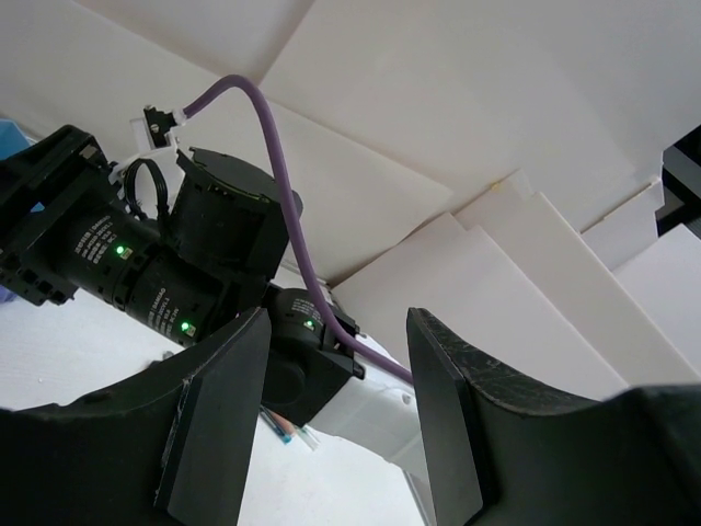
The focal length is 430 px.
The camera sees the surface at (682, 324) at a depth of 65.2 inches.
The z-distance from the camera to the surface at (652, 141) is 45.3 inches.
In camera coordinates, the surface at (207, 24) has a depth of 21.7 inches.
The camera's distance to the surface at (542, 179) comes out to 43.6 inches.
From the lens, the surface at (196, 44) is about 22.3 inches away.
The image puts the surface at (47, 145) at a depth of 9.9 inches.
The vector from the surface at (47, 145) to the surface at (682, 324) has a length of 80.9 inches.
